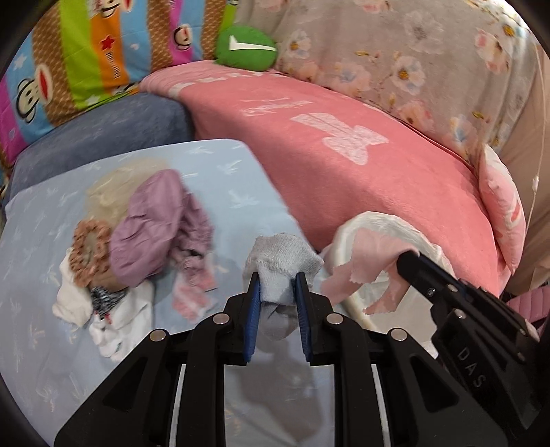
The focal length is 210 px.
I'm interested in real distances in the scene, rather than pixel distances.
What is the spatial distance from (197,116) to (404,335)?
2.322ft

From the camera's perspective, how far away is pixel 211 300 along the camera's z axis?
21.4 centimetres

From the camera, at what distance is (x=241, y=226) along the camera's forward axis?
0.291 meters

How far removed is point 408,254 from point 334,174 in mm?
297

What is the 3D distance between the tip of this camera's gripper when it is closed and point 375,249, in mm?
72

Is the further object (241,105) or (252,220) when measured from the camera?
(241,105)

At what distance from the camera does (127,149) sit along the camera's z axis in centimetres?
49.5

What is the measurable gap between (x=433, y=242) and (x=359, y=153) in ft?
0.809

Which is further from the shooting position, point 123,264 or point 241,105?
point 241,105

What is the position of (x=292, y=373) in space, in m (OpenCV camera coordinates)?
(0.013, 0.152, 0.177)

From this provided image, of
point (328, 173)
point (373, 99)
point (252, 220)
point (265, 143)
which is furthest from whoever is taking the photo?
point (373, 99)

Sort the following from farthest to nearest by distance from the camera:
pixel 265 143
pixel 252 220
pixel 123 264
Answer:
pixel 265 143, pixel 252 220, pixel 123 264

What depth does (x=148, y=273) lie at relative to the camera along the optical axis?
6.23 inches

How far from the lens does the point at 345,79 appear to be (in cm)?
81.0

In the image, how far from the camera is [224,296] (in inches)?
8.69

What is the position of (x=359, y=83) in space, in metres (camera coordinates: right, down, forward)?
(0.376, -0.665, 0.781)

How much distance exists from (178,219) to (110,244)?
0.285 ft

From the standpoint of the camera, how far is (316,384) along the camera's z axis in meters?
0.171

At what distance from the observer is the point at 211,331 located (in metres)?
0.069

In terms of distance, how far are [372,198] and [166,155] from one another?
411mm

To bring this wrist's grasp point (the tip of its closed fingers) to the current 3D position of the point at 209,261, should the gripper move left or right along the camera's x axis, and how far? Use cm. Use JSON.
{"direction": "left", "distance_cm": 8.0}

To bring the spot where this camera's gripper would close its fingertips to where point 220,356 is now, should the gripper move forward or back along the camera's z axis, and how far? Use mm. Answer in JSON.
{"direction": "back", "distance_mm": 66}

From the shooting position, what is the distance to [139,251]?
15.9 cm

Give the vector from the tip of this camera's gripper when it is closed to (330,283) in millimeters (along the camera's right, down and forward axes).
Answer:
(40, 12, 30)

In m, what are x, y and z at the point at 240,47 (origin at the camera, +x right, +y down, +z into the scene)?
(-0.213, -0.953, 0.823)

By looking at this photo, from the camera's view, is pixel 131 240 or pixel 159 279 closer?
pixel 131 240

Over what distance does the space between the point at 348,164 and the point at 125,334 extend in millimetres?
439
